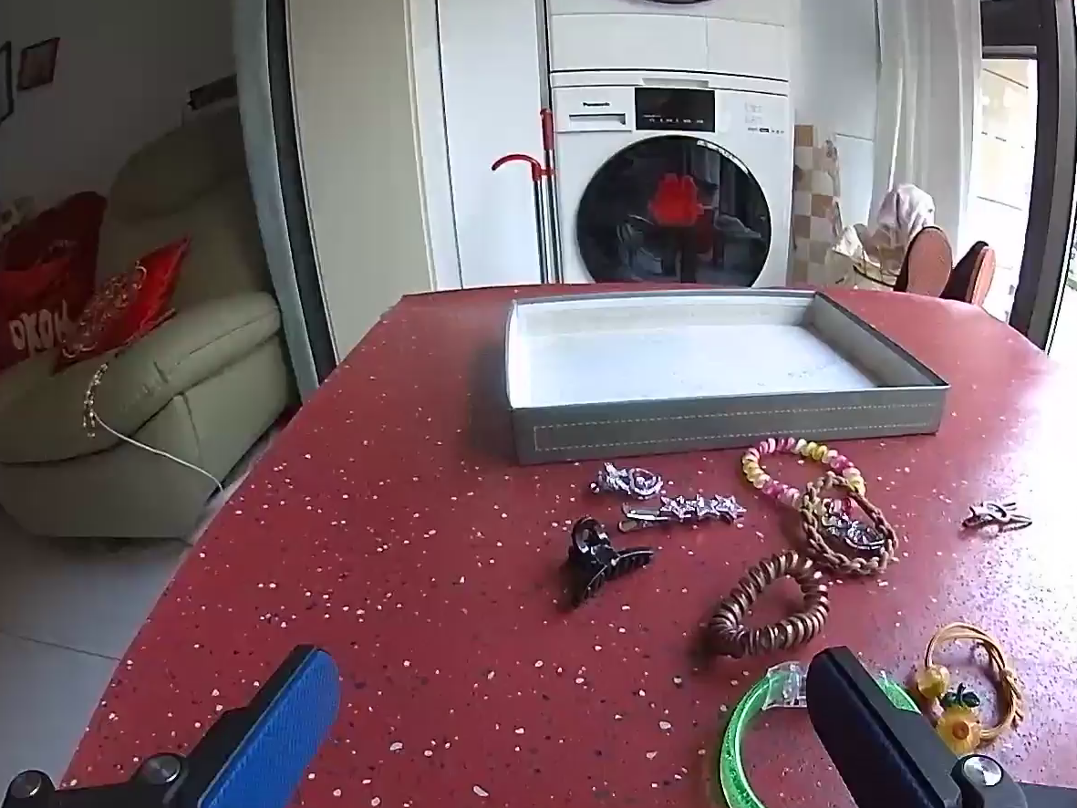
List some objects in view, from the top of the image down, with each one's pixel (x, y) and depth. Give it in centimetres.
1. white washing machine: [677, 178], 120.0 cm
2. brown chair: [928, 264], 88.2 cm
3. brown chair: [970, 281], 88.1 cm
4. red pillow: [130, 304], 101.1 cm
5. gray rectangular tray: [622, 374], 40.3 cm
6. silver hair clip: [634, 482], 28.8 cm
7. colorful beaded bracelet: [792, 497], 27.1 cm
8. brown braided bracelet: [814, 500], 26.0 cm
9. silver hair clip: [672, 511], 26.5 cm
10. silver hair clip: [1002, 516], 25.2 cm
11. black hair claw clip: [593, 561], 23.4 cm
12. brown braided bracelet: [727, 630], 20.0 cm
13. yellow flower hair tie: [955, 717], 15.7 cm

